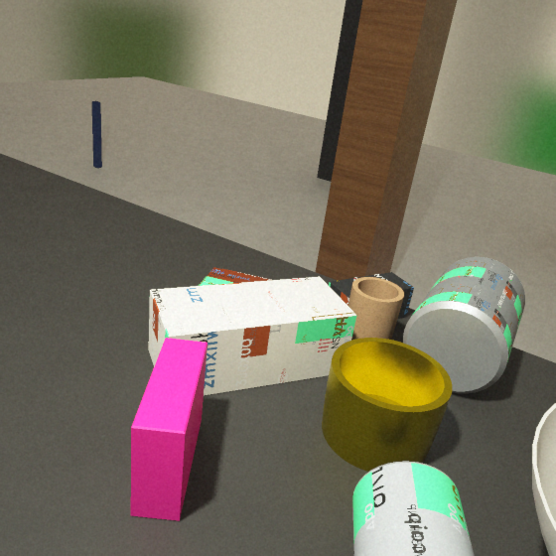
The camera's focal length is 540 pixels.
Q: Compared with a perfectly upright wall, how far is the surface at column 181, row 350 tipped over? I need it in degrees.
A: 90 deg
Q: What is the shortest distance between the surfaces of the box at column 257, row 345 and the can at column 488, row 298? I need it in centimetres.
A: 4.2 cm
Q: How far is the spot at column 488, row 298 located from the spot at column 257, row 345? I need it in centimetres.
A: 17.2 cm
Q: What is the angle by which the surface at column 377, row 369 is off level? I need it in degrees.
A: 88 deg
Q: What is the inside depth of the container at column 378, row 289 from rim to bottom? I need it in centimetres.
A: 4.7 cm
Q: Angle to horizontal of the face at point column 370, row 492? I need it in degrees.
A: 55 deg
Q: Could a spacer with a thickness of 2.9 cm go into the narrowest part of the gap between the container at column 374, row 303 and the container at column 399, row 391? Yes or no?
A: yes
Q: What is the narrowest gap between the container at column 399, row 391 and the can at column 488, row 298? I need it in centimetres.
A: 3.6 cm
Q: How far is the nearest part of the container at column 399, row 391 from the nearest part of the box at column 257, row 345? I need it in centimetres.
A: 2.5 cm
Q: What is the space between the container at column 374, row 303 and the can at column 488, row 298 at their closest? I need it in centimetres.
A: 1.1 cm
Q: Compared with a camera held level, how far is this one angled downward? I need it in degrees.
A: 27 deg
